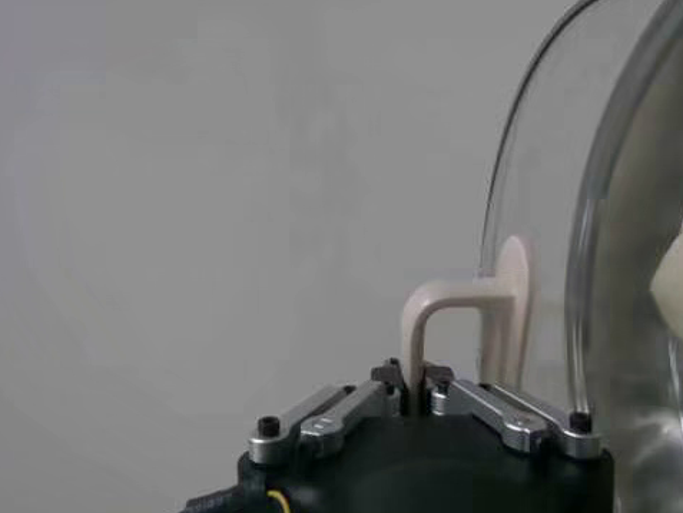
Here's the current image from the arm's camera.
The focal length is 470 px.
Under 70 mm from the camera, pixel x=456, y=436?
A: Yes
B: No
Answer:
B
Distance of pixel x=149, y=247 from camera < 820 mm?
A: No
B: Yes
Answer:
B
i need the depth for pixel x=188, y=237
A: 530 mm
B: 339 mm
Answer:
A
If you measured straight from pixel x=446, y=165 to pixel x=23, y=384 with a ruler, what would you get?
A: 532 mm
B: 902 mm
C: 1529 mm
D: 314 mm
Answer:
A
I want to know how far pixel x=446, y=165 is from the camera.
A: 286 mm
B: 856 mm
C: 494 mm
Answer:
C
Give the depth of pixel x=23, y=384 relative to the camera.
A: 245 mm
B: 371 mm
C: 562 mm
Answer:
C
